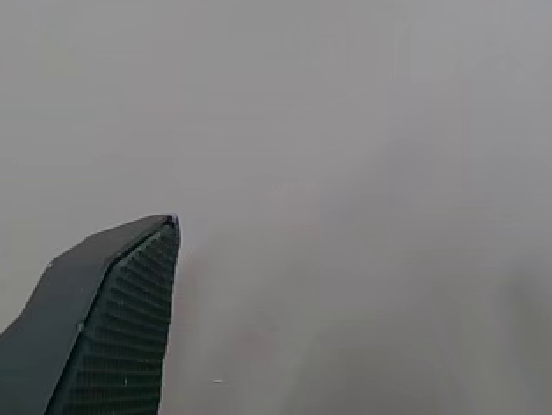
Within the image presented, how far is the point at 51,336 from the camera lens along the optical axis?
0.07 m

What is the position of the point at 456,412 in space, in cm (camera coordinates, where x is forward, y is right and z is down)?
(11.0, 2.8, 3.2)

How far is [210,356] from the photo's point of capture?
0.12 meters

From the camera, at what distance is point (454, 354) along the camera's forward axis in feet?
0.38

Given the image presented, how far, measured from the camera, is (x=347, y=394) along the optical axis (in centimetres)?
11.4

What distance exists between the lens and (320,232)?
13.3cm

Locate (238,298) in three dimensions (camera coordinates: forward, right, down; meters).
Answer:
(0.125, -0.007, 0.016)

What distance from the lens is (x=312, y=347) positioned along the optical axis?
0.390 feet

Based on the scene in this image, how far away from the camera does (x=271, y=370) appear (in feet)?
0.38

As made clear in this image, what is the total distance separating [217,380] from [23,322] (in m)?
0.05

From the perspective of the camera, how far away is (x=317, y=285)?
126mm

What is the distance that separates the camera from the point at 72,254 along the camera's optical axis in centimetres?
8.4

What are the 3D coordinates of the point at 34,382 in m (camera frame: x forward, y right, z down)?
(0.064, -0.021, 0.016)
